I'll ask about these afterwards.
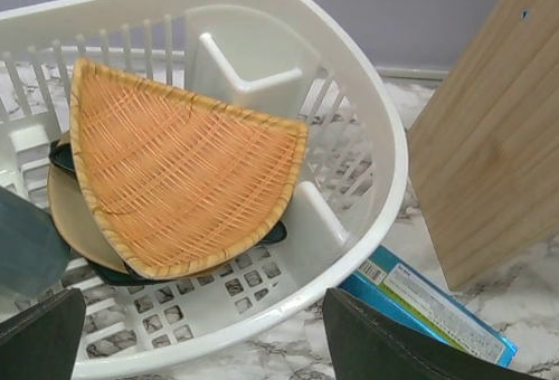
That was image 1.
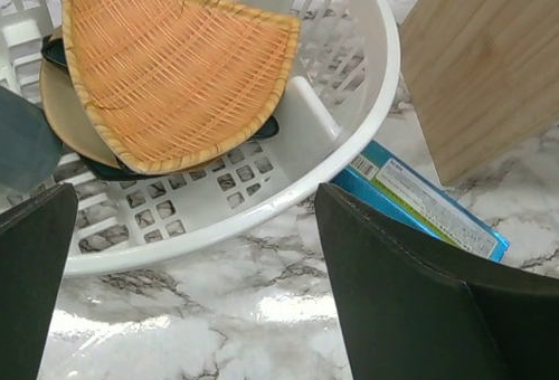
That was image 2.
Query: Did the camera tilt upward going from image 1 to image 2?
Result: No
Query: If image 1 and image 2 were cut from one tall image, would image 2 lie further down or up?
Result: Down
